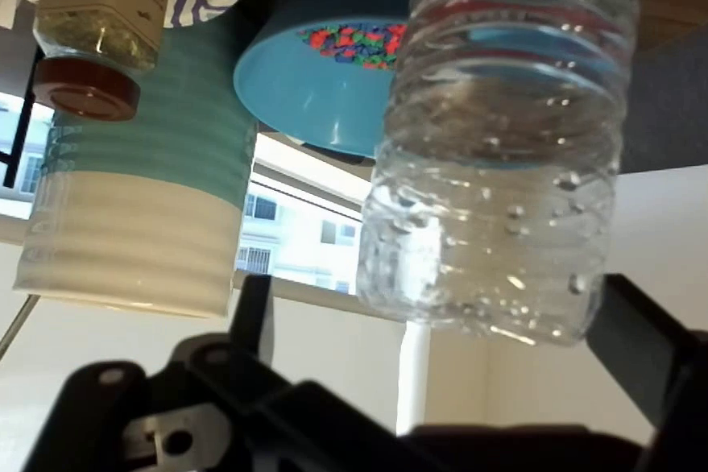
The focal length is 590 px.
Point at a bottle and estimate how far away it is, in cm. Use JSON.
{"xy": [490, 201], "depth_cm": 14.6}
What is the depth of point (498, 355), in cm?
133.2
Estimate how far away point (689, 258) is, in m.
1.116
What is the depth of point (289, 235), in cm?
137.9
